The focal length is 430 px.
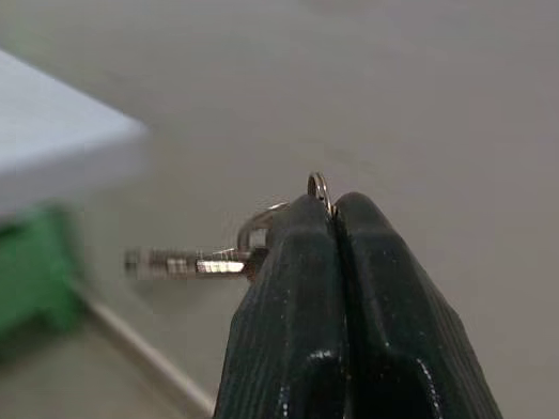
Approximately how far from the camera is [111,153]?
36.3 cm

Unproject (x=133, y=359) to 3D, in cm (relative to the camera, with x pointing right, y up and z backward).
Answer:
(-33.4, -34.1, -101.0)

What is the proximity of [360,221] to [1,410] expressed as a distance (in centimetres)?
106.3

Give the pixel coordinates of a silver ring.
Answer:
[317,187]

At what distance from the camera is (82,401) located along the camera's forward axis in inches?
36.10

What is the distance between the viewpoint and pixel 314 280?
2.56 inches

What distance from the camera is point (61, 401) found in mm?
913

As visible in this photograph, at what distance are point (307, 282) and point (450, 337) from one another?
0.070 ft

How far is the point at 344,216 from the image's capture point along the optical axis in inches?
3.29

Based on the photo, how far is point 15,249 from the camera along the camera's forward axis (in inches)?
34.98

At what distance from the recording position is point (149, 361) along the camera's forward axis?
1004mm

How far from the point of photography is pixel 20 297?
37.02 inches

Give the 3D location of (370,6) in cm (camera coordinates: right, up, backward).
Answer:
(8.9, 20.0, -41.5)
